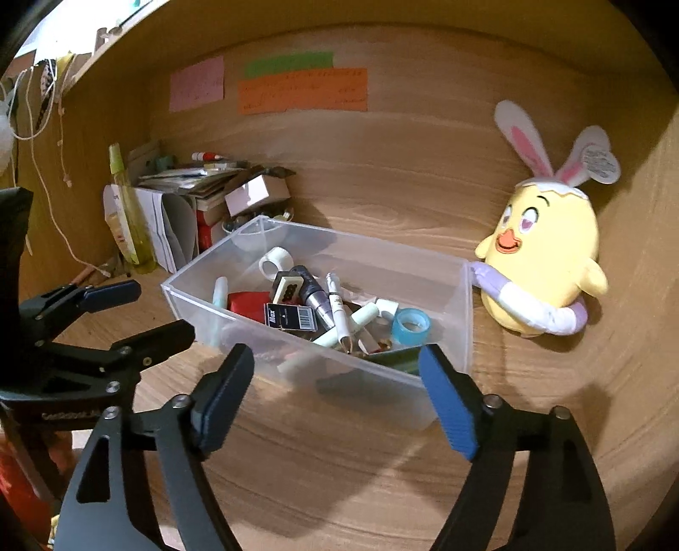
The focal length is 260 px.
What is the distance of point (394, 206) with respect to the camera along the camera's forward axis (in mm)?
361

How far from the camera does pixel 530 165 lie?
23.6 cm

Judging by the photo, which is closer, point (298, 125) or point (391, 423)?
point (391, 423)

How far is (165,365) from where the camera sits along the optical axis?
22.3 cm

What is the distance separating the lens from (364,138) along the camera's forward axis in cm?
32.0

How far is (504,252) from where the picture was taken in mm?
232

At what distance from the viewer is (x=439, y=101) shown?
25.7 centimetres

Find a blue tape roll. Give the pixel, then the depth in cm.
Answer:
(411, 325), 26.1 cm

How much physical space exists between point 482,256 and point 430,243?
0.083 metres

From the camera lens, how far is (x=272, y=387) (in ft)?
0.706

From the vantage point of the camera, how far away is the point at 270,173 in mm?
344

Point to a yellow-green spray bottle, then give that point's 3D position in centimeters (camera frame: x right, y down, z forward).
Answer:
(130,211), at (-31.1, -10.7, 29.9)

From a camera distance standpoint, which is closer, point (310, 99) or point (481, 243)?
point (310, 99)

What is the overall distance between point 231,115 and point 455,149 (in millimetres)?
351

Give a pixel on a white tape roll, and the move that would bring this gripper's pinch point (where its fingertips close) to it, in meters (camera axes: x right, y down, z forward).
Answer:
(275,263), offset (-0.072, -0.058, 0.179)

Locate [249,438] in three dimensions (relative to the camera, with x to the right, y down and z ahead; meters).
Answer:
(-0.068, 0.125, 0.173)

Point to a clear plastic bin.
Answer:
[465,304]

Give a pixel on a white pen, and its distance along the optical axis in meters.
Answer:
[337,312], 0.253 meters

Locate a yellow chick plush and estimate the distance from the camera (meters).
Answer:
[548,250], 0.184 meters

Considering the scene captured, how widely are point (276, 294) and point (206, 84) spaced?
39.6 cm

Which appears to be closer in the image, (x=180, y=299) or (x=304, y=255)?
(x=180, y=299)

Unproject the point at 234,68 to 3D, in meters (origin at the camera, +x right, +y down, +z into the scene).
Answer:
(-0.162, -0.345, 0.293)

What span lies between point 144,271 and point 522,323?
0.528m
